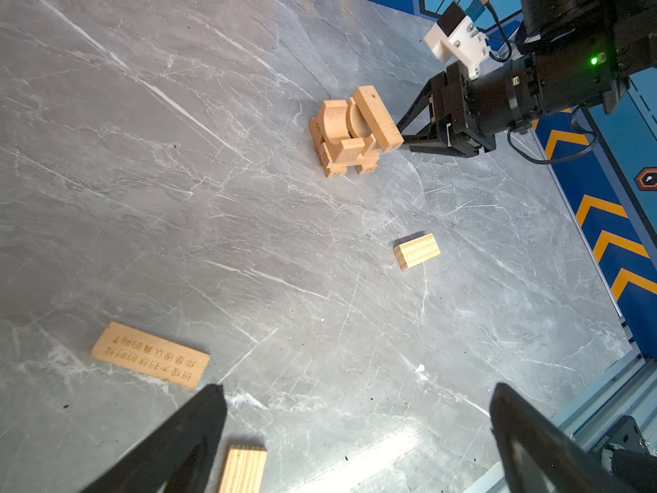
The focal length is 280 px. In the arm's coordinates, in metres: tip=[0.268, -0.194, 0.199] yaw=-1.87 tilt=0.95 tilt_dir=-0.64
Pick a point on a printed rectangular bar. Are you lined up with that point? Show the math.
Printed rectangular bar: pixel (139, 351)
Spot straight below the gripper: (268, 382)
Error right in the picture: about -0.099 m
Error up in the picture: about 0.022 m
Picture right, in the arm's axes = (cos(yaw), sin(yaw)) = (cos(-1.87), sin(-1.87)) = (-0.295, -0.956)
Picture up, in the arm's axes = (-sin(yaw), cos(yaw)) = (0.956, -0.295)
Move = error right * picture right + error up * picture up = -0.099 * (-0.295, -0.956) + 0.022 * (0.956, -0.295) = (0.050, 0.088) m
New position = tip + move = (0.268, -0.194) + (0.050, 0.088) = (0.318, -0.106) m
Length of the move = sqrt(0.050^2 + 0.088^2) = 0.101 m
Lined up (within 0.02 m)? 0.101 >= 0.02, so no
